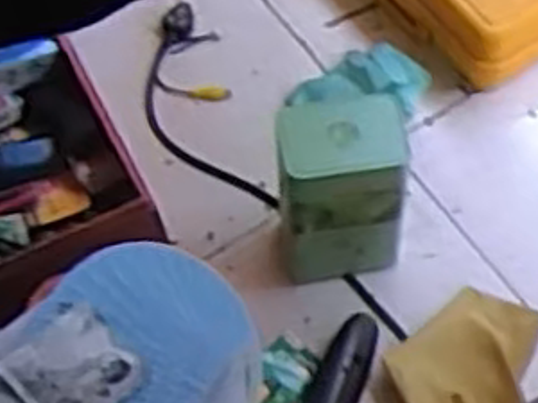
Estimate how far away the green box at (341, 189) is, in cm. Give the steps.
Opposite edges: (341, 98), (341, 277)
True span ≈ 16.0 cm
Span in the image = 277 - 98 = 179 px
Focal length ≈ 1170 px
Distance = focal length · true span / span in the image = 1170 · 16.0 / 179 = 104.6 cm
